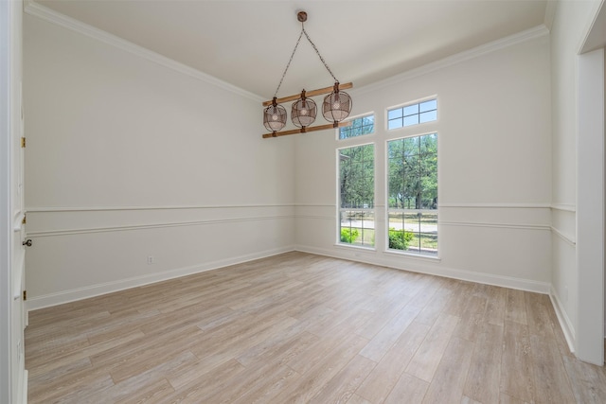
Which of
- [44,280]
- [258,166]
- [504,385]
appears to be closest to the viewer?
[504,385]

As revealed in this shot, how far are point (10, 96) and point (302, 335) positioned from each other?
7.80ft

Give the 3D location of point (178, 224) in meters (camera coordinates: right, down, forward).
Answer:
(-1.97, 0.36, 4.03)

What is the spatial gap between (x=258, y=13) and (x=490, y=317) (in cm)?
412

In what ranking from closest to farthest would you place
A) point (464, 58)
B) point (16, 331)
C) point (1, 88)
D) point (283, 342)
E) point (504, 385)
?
1. point (1, 88)
2. point (16, 331)
3. point (504, 385)
4. point (283, 342)
5. point (464, 58)

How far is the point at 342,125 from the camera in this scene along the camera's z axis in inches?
128

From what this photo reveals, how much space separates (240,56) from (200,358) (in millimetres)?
3830

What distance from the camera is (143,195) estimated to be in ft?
12.0

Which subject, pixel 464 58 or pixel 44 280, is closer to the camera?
pixel 44 280

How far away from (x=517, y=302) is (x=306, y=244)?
3.74 metres

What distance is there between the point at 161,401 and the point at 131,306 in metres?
1.76

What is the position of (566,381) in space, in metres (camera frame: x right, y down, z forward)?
(1.77, 1.21, 1.71)

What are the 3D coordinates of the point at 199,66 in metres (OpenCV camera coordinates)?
(-1.66, -2.16, 4.07)

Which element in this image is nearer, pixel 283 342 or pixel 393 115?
pixel 283 342

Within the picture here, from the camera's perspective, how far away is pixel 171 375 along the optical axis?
1792 millimetres

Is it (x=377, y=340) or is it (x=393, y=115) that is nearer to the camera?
(x=377, y=340)

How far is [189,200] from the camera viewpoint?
4.17 metres

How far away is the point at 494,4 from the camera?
277 cm

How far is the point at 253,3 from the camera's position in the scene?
9.02 feet

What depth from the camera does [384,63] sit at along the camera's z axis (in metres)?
3.99

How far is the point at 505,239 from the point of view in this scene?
11.4 ft

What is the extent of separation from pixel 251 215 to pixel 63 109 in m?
3.09

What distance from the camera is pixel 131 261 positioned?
3514 mm
